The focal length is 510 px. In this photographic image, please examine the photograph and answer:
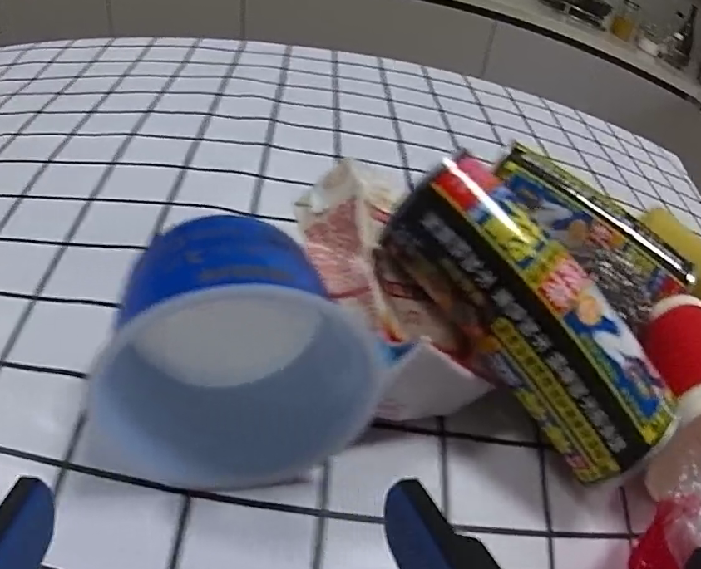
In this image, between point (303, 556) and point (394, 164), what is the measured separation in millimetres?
262

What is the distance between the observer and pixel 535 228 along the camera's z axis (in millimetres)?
169

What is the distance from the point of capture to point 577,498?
0.181 metres

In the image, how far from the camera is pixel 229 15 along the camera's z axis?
4.528 feet

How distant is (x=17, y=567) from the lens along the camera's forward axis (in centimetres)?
7.0

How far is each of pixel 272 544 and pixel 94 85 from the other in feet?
1.289

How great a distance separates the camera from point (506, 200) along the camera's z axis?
6.73 inches

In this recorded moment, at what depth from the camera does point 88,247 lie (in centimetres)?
22.8

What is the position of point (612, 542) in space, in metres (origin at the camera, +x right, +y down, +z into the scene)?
(0.115, 0.096, 0.170)

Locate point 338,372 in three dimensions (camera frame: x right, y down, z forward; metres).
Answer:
(-0.003, 0.025, 0.147)

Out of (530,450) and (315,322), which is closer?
(315,322)

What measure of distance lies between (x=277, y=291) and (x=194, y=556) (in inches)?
3.63

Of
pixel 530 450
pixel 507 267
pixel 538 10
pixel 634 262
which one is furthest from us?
pixel 538 10

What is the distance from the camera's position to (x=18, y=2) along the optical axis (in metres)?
1.250

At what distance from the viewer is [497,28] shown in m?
1.411

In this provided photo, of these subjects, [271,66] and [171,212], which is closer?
[171,212]

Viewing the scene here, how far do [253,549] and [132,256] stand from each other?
0.497ft

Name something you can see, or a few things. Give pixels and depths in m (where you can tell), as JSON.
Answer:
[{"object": "blue tub", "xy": [229, 383]}, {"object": "torn carton", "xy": [353, 258], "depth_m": 0.189}]
